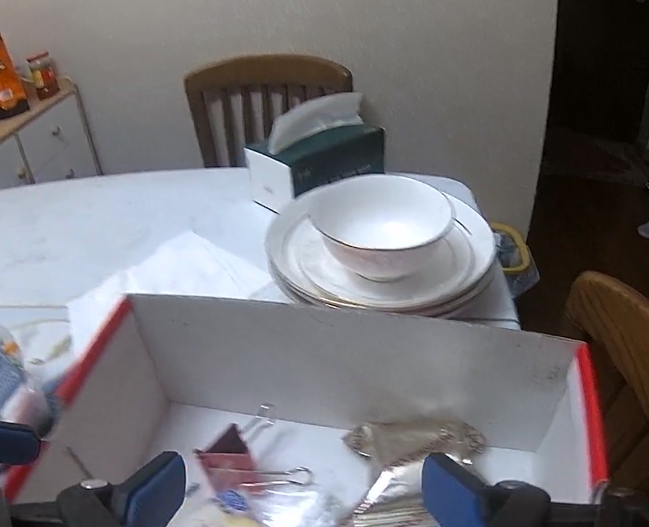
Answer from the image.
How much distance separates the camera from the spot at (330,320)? 277 mm.
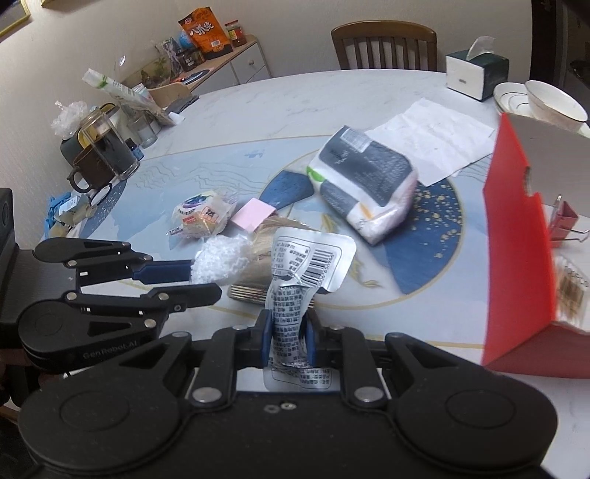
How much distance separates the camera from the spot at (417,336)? 203 mm.
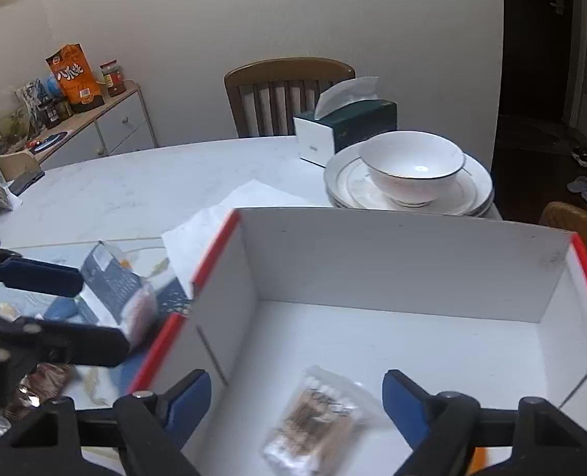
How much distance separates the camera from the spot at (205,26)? 1143 mm.
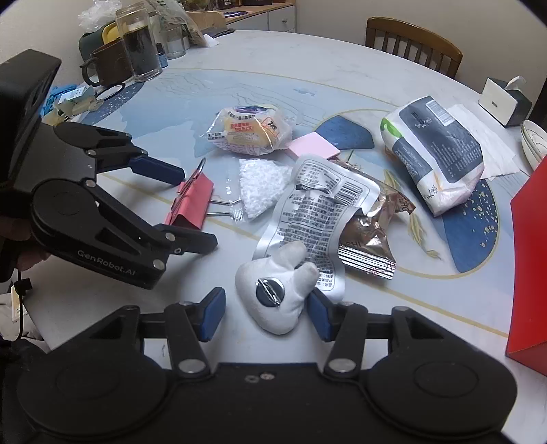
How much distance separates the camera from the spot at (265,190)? 207 mm.
